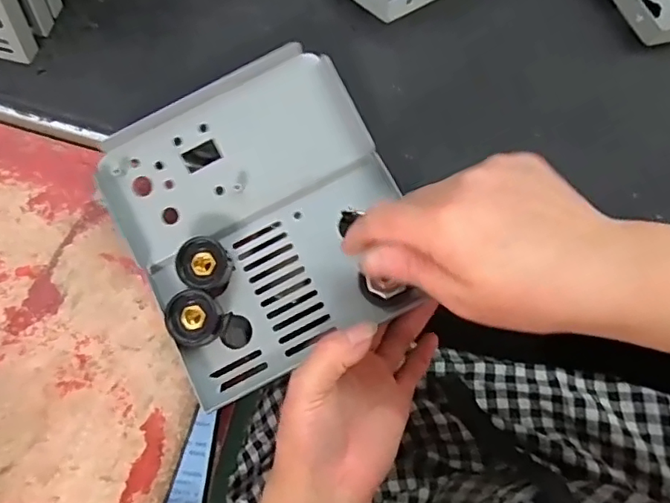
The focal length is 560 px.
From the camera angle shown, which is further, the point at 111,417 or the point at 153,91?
the point at 153,91

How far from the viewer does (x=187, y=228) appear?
33.4cm

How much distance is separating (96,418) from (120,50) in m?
0.24

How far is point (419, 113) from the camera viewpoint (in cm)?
37.7

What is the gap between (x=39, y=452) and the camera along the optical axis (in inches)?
11.72

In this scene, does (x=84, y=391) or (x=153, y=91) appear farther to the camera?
(x=153, y=91)

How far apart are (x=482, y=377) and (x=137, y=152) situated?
31.7 cm

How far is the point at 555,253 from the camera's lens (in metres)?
0.24

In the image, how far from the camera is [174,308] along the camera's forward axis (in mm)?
310

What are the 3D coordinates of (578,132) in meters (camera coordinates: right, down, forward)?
(0.155, -0.078, 0.379)

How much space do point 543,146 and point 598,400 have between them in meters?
0.21

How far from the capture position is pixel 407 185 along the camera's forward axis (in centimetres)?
35.4

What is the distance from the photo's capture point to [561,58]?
1.289ft

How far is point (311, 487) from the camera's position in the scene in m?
0.30

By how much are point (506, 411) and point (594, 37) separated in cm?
28.4

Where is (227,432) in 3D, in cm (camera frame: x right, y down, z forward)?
(-12.4, 20.4, 63.2)

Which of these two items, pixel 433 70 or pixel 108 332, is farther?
pixel 433 70

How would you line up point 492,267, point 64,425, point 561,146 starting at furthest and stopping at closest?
point 561,146, point 64,425, point 492,267

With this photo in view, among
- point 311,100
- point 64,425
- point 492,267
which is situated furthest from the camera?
point 311,100

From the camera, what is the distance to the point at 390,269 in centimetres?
26.6

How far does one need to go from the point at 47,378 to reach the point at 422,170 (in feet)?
0.85

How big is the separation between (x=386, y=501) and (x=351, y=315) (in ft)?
0.48

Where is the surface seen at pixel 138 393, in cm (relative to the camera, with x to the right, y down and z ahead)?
(-11.3, 8.2, 31.5)
